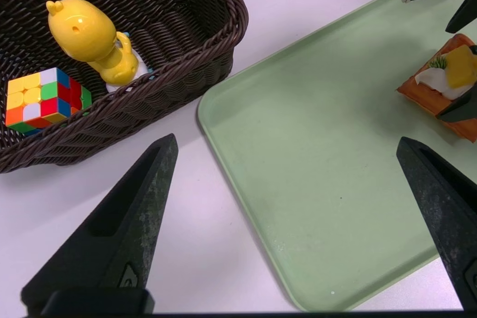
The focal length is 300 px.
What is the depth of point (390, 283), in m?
0.258
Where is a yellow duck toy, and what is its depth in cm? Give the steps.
Position in the image: (85, 34)
Opposite edges: (74, 59), (108, 18)
Size in the image = sqrt((108 - 74)**2 + (59 - 18)**2) = 53 px
True size ~ 4.9 cm
Distance = focal length * true size / size in the image = 300 * 4.9 / 53 = 27.7 cm
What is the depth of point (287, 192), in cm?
30.5
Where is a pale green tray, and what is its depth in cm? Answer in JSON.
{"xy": [307, 119], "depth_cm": 32.9}
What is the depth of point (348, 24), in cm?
36.5
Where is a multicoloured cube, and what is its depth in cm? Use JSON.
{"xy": [46, 96], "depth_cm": 29.7}
